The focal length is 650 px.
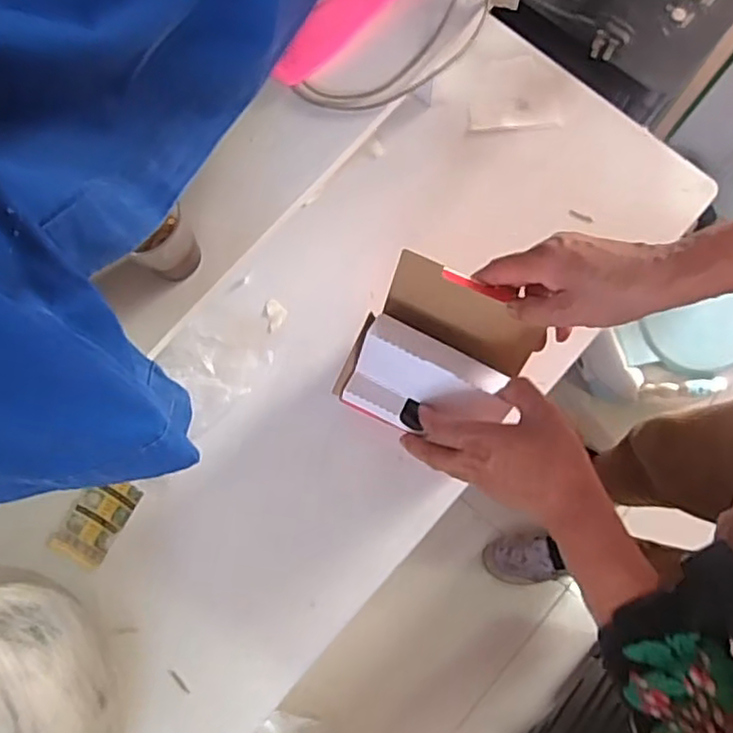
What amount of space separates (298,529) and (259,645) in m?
0.106

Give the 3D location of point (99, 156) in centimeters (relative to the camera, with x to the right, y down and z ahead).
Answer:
(-17.7, -13.9, 42.9)

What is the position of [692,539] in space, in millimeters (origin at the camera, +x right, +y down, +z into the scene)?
(431, 229, 860)

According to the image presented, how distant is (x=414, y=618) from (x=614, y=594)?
94.4 centimetres

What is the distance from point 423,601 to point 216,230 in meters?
0.934

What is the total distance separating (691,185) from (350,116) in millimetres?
347

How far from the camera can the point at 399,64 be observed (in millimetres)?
555

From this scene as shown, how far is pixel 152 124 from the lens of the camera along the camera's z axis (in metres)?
0.462

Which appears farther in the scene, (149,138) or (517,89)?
(517,89)

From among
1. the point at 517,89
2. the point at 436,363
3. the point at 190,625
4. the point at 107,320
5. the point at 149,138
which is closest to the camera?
the point at 107,320

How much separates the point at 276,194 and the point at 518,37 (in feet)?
1.056

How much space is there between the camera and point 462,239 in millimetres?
655

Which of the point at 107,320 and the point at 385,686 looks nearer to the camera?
the point at 107,320

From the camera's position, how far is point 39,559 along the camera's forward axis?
59.4 centimetres

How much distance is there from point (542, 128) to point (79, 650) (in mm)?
637

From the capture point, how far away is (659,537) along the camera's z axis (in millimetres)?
943

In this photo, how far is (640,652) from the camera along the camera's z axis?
1.158 ft

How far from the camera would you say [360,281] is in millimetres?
649

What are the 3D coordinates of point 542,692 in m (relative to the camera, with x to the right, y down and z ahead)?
(0.341, 0.631, 1.259)

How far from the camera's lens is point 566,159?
65.9cm

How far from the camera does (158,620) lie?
1.924ft

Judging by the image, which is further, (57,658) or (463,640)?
(463,640)

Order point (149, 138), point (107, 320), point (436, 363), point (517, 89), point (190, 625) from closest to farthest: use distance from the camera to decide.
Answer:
point (107, 320) → point (149, 138) → point (436, 363) → point (190, 625) → point (517, 89)
